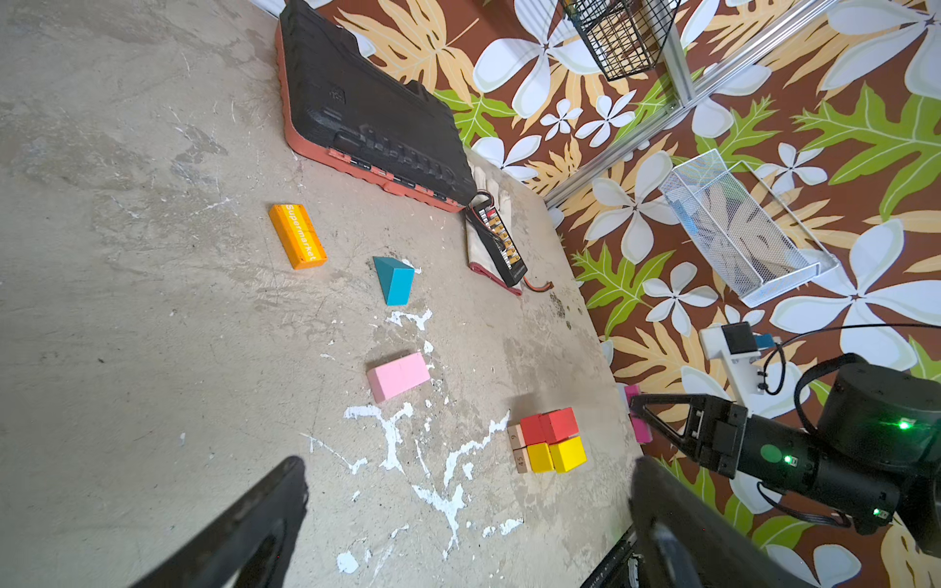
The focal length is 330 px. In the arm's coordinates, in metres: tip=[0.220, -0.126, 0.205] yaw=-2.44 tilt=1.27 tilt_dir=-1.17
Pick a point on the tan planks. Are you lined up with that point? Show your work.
Tan planks: pixel (518, 451)
Where the gripper would land if lowered vertically: (242, 536)
Offset right in the image ≈ 0.271 m
Offset up in the image ≈ 0.093 m
Image right, in the arm's axes = (cos(yaw), sin(yaw)) = (cos(-2.44), sin(-2.44)) = (-0.764, -0.645)
Image up, in the arm's axes = (-sin(yaw), cos(yaw)) = (0.645, -0.764)
Move = offset right × image right + offset up × image up = 0.271 × (-0.764, -0.645) + 0.093 × (0.645, -0.764) = (-0.147, -0.246) m
New position = tip + move = (0.220, -0.126) + (-0.147, -0.246) = (0.073, -0.372) m
Length of the move = √((-0.147)² + (-0.246)²) = 0.287 m
Lined up (within 0.02 m)? 0.287 ≥ 0.02, so no
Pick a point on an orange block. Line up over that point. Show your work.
Orange block: pixel (297, 237)
Where the gripper would land if lowered vertically: (242, 536)
Offset right in the image ≈ -0.040 m, ignoring height (the point only appears right of the landing spot because of the viewpoint)
Offset up in the image ≈ 0.207 m
Image right, in the arm's axes = (cos(yaw), sin(yaw)) = (cos(-2.44), sin(-2.44)) = (-0.764, -0.645)
Image up, in the arm's axes = (-sin(yaw), cos(yaw)) = (0.645, -0.764)
Move = offset right × image right + offset up × image up = -0.040 × (-0.764, -0.645) + 0.207 × (0.645, -0.764) = (0.164, -0.132) m
New position = tip + move = (0.220, -0.126) + (0.164, -0.132) = (0.384, -0.258) m
Length of the move = √(0.164² + (-0.132)²) = 0.211 m
Already lined up (within 0.02 m)? 0.211 ≥ 0.02, so no
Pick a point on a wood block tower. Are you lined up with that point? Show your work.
Wood block tower: pixel (555, 437)
Where the gripper would land if lowered vertically: (242, 536)
Offset right in the image ≈ 0.276 m
Offset up in the image ≈ 0.098 m
Image right, in the arm's axes = (cos(yaw), sin(yaw)) = (cos(-2.44), sin(-2.44)) = (-0.764, -0.645)
Image up, in the arm's axes = (-sin(yaw), cos(yaw)) = (0.645, -0.764)
Move = offset right × image right + offset up × image up = 0.276 × (-0.764, -0.645) + 0.098 × (0.645, -0.764) = (-0.148, -0.253) m
New position = tip + move = (0.220, -0.126) + (-0.148, -0.253) = (0.072, -0.379) m
Length of the move = √((-0.148)² + (-0.253)²) = 0.293 m
Lined up (within 0.02 m)? 0.293 ≥ 0.02, so no
